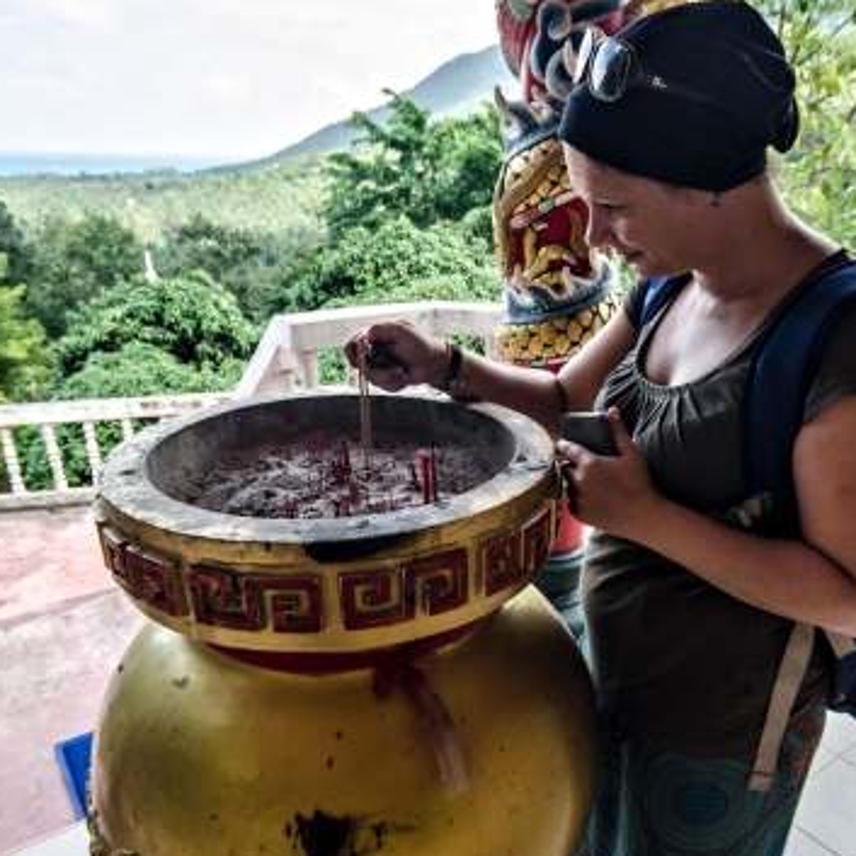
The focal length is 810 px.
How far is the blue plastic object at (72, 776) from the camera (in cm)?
257.2
